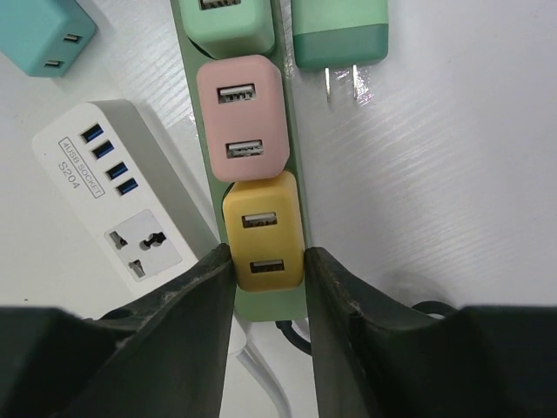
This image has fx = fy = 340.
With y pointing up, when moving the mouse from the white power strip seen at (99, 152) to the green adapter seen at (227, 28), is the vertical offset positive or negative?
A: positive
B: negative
A
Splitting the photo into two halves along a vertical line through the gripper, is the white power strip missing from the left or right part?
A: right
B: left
A
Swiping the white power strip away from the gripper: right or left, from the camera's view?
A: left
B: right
A
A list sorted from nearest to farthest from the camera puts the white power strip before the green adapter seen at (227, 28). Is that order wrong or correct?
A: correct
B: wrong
B
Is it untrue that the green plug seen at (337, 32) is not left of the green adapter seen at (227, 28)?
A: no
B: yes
A
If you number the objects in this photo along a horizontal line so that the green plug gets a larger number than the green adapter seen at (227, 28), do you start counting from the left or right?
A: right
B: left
B
